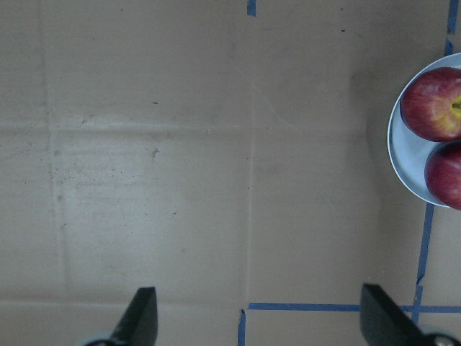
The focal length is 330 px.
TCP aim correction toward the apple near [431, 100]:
Right 19.1cm and up 11.5cm
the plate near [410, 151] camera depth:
41.0cm
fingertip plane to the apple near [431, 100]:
19.0cm
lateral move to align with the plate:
Right 20.8cm
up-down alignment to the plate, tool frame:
Up 6.2cm
